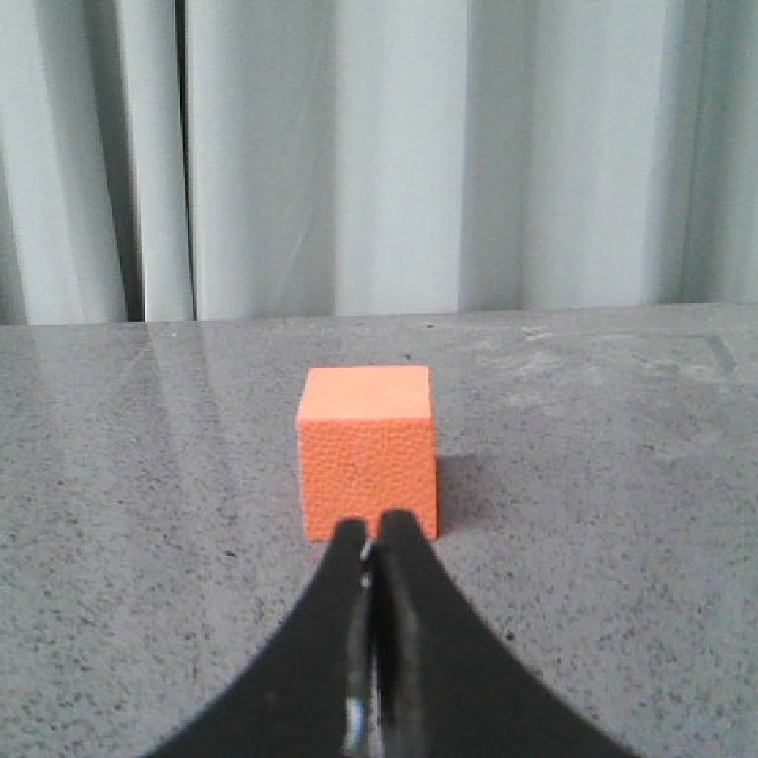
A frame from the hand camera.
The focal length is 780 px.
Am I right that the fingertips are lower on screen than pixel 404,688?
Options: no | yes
no
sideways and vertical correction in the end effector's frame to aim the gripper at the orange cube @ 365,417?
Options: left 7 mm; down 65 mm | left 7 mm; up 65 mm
left 7 mm; down 65 mm
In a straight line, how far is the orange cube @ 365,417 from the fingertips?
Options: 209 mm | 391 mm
209 mm
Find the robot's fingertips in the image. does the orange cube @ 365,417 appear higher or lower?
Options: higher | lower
higher
